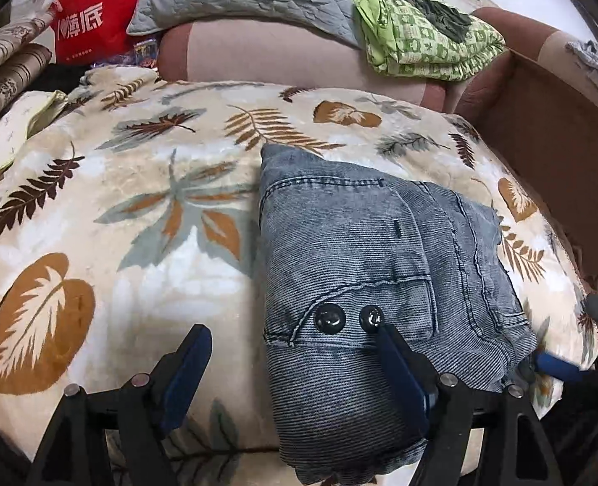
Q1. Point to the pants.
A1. (382, 291)

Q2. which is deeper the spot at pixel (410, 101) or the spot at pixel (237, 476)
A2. the spot at pixel (410, 101)

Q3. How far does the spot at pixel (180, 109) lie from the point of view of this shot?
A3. 34.1 centimetres

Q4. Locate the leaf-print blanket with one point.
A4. (125, 232)

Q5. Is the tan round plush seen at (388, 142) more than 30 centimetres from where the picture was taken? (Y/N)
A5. not in frame

